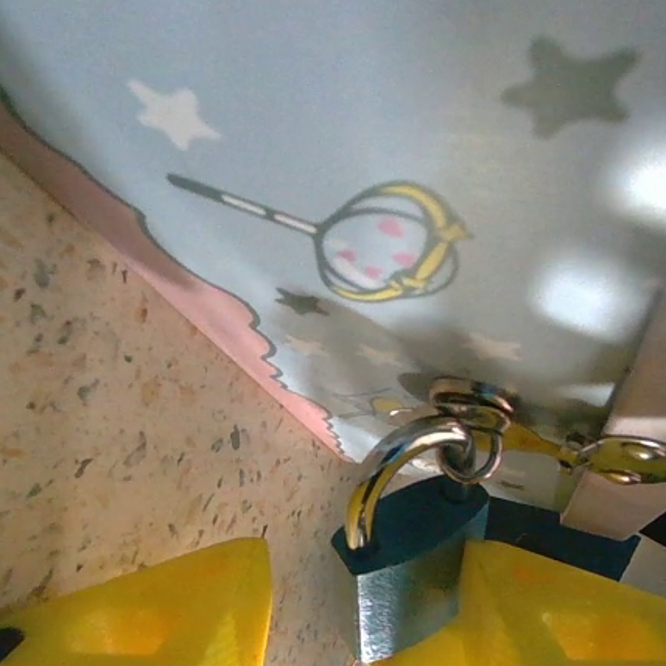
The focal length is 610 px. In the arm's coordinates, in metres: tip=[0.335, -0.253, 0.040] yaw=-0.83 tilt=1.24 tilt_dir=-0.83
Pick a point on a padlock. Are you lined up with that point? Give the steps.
Padlock: at (420, 579)
Where the gripper would land if it went straight down: (194, 523)
Gap right in the image ≈ 0.002 m
Gap up in the image ≈ -0.001 m
Image right, in the arm's axes = (cos(yaw), sin(yaw)) = (cos(-0.83), sin(-0.83)) = (0.675, -0.738)
Image up, in the arm's axes = (-sin(yaw), cos(yaw)) = (0.738, 0.675)
Move = gap right × image right + gap up × image up = 0.002 × (0.675, -0.738) + (-0.001) × (0.738, 0.675) = (0.001, -0.002) m
Target = tip + move = (0.335, -0.253) + (0.001, -0.002) = (0.336, -0.255) m
Distance to move = √(0.001² + (-0.002)²) = 0.002 m
Lined up (within 0.02 m)? 0.002 < 0.02, so yes
